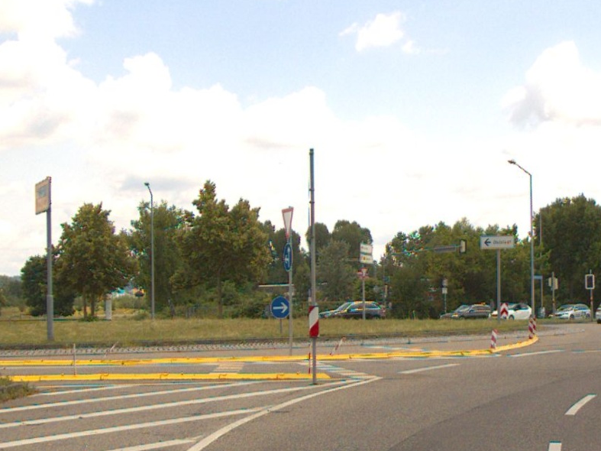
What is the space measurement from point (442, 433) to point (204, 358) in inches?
527

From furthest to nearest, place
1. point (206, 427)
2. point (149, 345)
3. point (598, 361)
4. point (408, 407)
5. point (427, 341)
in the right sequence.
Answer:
point (427, 341) → point (149, 345) → point (598, 361) → point (408, 407) → point (206, 427)

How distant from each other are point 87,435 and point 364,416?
12.1 feet

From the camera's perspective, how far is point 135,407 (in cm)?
1620

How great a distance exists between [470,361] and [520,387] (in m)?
6.19

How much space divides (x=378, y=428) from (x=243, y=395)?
4.44m

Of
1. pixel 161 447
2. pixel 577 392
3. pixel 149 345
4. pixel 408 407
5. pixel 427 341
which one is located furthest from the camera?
pixel 427 341

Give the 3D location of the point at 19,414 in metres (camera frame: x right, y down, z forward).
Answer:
(-3.44, 2.22, 15.31)

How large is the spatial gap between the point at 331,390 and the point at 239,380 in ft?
8.46

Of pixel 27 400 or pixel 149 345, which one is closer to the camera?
pixel 27 400

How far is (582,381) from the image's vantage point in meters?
21.0

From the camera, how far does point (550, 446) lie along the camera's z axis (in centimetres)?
1230

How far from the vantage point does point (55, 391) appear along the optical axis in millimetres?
18802

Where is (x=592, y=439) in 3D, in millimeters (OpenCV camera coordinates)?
(3130, 2185, 12993)

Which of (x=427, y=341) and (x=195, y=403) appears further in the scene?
(x=427, y=341)

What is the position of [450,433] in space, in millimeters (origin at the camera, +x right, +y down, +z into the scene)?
(1645, 2165, 13335)

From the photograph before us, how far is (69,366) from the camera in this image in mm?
25076

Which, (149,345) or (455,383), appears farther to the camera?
(149,345)

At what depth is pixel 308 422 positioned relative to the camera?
14.5 m

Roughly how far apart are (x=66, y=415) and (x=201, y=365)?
9.78 m

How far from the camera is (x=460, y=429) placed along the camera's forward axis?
1373 centimetres

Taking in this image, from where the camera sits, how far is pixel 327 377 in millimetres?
21491

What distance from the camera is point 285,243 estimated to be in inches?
1082
